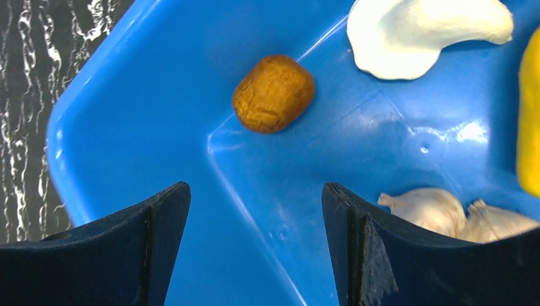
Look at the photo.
Do you know how far the fingertips are from the yellow oval fruit at (x=527, y=74)? No need to be exact. Use a full sentence.
The distance from the fingertips to the yellow oval fruit at (x=527, y=74) is 166 mm.
